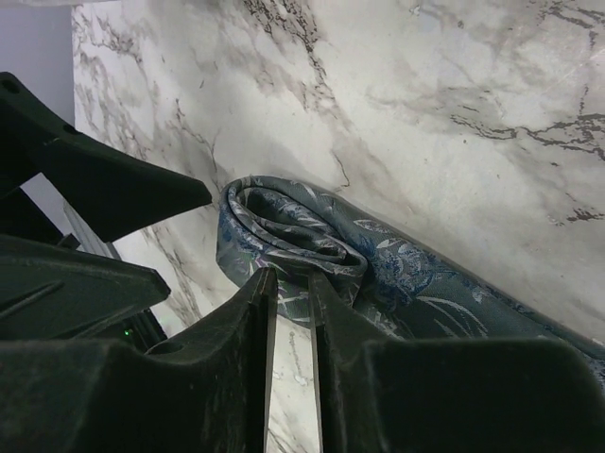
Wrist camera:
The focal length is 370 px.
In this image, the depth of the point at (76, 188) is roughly 8 inches.
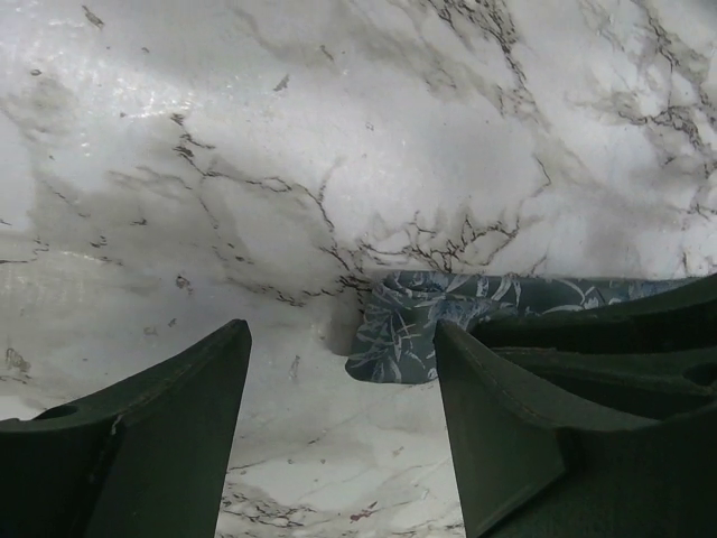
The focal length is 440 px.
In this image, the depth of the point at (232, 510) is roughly 7 inches.
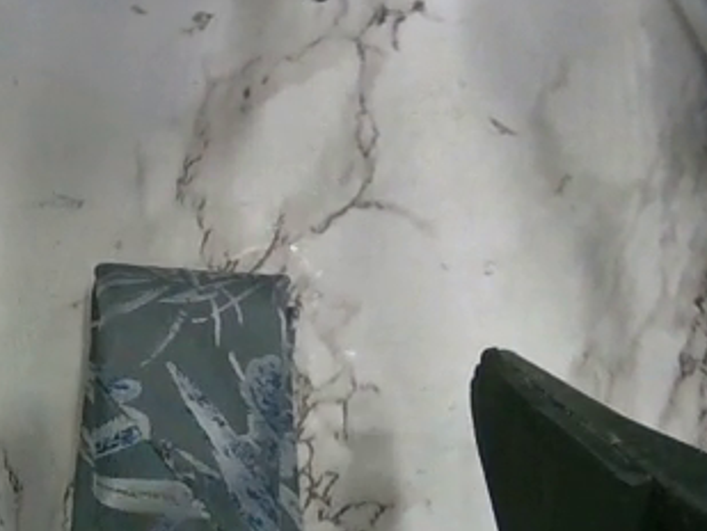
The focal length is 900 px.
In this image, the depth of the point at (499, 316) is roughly 8 inches.
